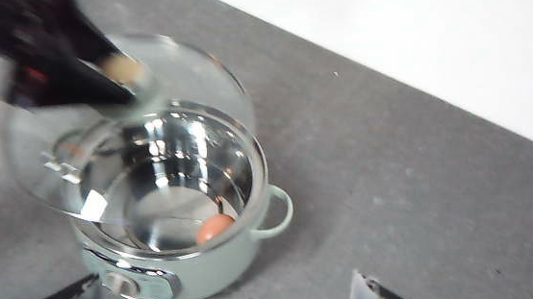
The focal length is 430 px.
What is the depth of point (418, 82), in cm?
79.6
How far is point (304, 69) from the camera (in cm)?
82.3
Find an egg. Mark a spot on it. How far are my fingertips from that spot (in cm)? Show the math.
Where the fingertips would meet: pixel (236, 284), depth: about 13.4 cm
Egg: pixel (215, 224), depth: about 51.4 cm
Forward = object depth - fingertip depth = 51.4 - 13.4 = 38.0 cm
Right of the fingertips: about -2.6 cm
Down from the fingertips: about 0.2 cm
Total distance = sqrt(forward^2 + right^2 + down^2) = sqrt(38.0^2 + (-2.6)^2 + 0.2^2) = 38.1 cm
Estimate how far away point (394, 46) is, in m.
0.772
